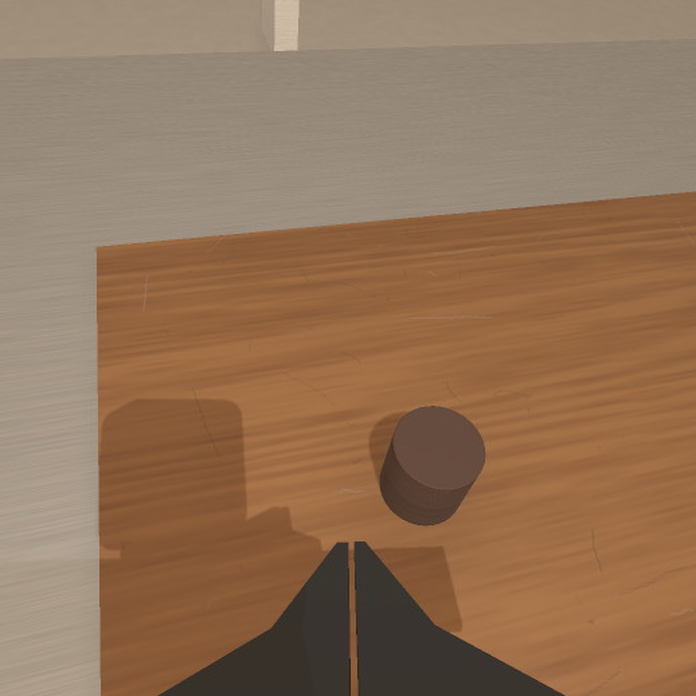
depth reading for the cylinder located at (430, 465): 20 centimetres.
point (347, 237)/point (35, 363) closer to camera: Point (35, 363).
point (448, 140) range from camera: 39 centimetres.
point (551, 122) depth (from camera): 42 centimetres.
measured distance the cylinder located at (430, 465) to point (599, 191): 26 centimetres.
point (410, 562) depth value: 21 centimetres.
depth to point (393, 317): 29 centimetres.
